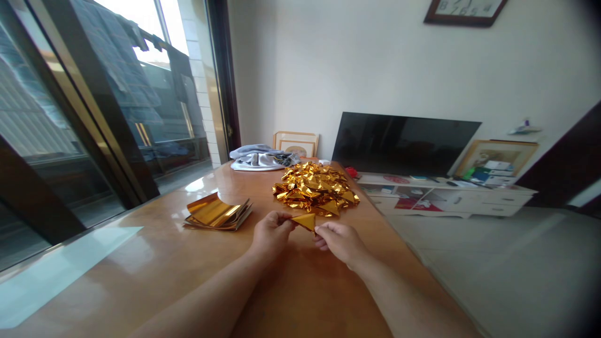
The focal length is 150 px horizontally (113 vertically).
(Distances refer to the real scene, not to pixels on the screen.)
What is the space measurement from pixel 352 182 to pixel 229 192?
147.3 cm

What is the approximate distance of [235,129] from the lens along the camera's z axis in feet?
4.466

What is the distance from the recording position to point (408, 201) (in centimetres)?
207.4

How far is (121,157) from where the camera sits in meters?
0.613

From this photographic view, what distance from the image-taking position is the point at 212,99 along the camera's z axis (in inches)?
46.93

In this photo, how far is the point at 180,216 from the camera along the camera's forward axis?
0.458 metres

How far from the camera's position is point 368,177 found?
5.032 ft

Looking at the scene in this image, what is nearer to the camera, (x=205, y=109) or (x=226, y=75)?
(x=226, y=75)

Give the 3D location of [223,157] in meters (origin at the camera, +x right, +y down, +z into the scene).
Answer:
(-0.779, -0.214, 1.493)

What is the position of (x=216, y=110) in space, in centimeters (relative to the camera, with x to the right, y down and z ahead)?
(-69.8, -68.6, 123.1)

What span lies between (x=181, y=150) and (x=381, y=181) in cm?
179.2

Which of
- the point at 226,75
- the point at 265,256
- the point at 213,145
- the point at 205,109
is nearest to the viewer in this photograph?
the point at 265,256

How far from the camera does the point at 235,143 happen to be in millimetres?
1452

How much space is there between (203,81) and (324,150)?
1.243 m

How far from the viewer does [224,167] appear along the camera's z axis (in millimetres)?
1573

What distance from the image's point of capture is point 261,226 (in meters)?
0.311

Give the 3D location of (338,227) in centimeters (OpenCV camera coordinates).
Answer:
(7.8, 15.4, 32.2)

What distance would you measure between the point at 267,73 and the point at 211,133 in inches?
33.82

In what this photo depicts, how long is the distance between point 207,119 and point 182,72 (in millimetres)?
1381

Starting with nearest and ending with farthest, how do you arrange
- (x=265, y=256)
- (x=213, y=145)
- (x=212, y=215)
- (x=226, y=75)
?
(x=265, y=256) → (x=212, y=215) → (x=226, y=75) → (x=213, y=145)

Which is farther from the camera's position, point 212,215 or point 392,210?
point 392,210

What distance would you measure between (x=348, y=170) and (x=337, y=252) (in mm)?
1238

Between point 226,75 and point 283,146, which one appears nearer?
point 226,75
